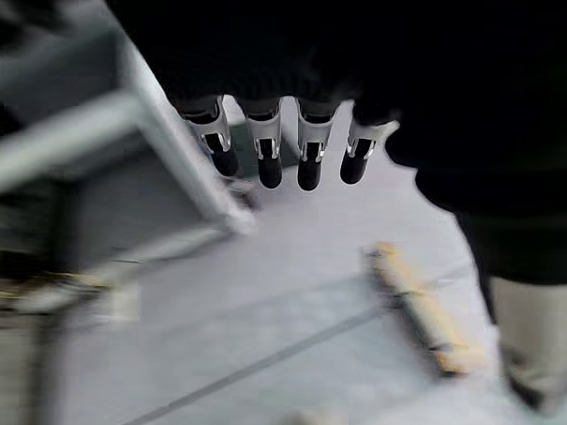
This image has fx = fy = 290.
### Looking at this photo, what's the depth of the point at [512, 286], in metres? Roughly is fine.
The camera is 0.22 metres from the point at [512, 286].

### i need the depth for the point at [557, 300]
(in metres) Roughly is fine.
I'd estimate 0.21 metres.

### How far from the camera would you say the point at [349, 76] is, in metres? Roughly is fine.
The depth is 0.07 metres.

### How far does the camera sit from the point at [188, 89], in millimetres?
Depth: 78 millimetres.

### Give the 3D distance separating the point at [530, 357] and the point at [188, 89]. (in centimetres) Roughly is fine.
Estimated: 41 centimetres.

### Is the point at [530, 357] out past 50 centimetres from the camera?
no

